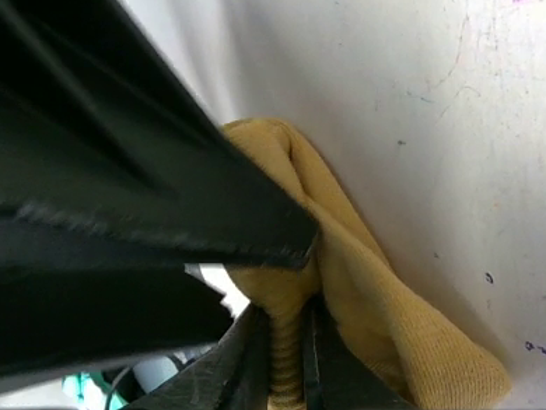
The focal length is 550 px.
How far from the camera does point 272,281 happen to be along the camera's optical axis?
0.423 feet

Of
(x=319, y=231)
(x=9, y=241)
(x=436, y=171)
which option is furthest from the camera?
(x=319, y=231)

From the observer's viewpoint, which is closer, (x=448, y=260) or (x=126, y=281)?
(x=448, y=260)

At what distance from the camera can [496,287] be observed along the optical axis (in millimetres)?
100

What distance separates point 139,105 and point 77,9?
20mm

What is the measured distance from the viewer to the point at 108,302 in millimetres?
127

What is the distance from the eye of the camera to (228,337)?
112 millimetres

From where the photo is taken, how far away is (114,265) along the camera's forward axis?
89mm

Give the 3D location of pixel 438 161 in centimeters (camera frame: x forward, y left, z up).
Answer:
(10.0, -3.0, 0.8)

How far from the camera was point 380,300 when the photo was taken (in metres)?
0.11

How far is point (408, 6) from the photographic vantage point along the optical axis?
0.300 feet

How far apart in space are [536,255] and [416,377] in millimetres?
32

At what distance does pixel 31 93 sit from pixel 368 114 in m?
0.06

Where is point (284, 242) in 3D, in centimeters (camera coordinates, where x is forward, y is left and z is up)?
(10.8, -0.2, -0.7)

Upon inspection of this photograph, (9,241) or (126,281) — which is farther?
(126,281)

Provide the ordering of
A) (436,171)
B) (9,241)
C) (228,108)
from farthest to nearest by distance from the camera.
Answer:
(228,108)
(436,171)
(9,241)

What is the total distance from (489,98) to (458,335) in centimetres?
4.7

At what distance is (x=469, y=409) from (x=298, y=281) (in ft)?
0.15

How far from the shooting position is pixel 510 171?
0.286 ft

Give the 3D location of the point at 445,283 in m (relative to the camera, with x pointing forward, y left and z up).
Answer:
(0.112, -0.036, -0.016)

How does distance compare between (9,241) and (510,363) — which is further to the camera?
(510,363)

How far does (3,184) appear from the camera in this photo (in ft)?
0.24

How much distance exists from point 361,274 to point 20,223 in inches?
2.71
